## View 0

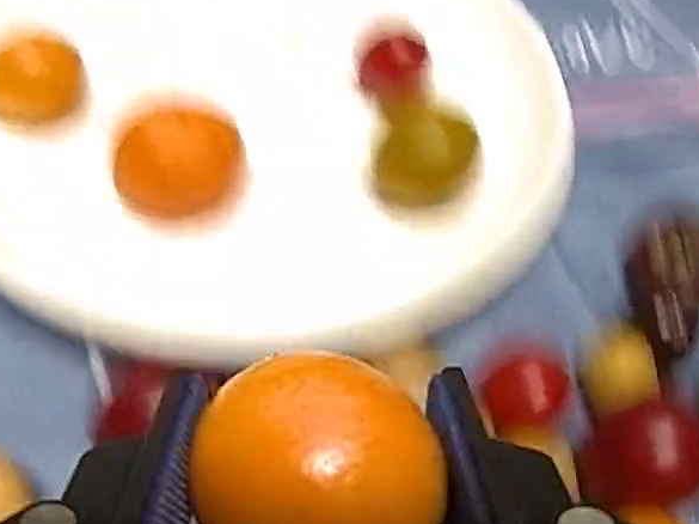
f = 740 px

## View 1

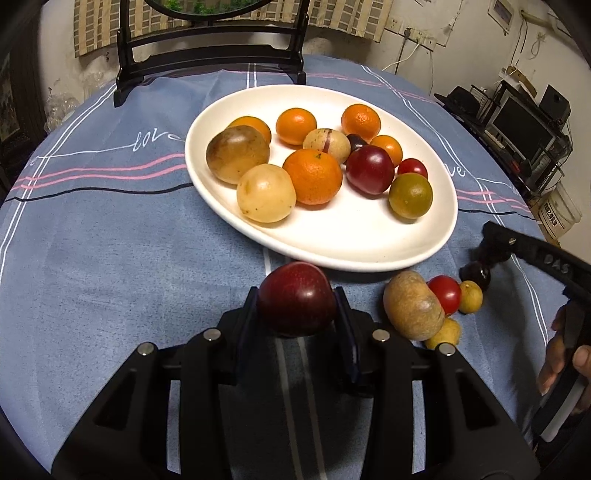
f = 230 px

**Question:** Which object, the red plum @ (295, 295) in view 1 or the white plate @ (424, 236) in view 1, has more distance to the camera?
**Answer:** the white plate

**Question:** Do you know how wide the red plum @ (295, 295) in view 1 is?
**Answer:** 3.6 centimetres

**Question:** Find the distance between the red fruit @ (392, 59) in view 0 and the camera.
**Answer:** 27.5 centimetres

